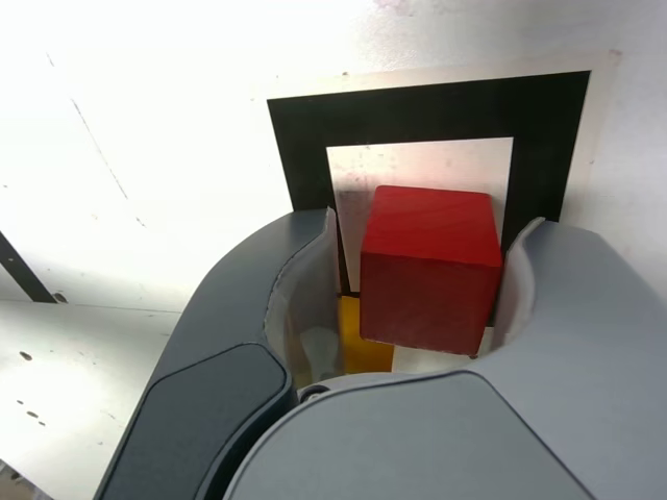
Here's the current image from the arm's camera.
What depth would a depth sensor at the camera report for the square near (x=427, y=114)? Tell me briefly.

It's roughly 129 millimetres from the lens.

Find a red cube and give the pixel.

(x=433, y=271)

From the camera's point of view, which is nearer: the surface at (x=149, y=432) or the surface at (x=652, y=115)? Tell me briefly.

The surface at (x=149, y=432).

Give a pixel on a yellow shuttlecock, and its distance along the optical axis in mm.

I can't tell, because I don't see any yellow shuttlecock.

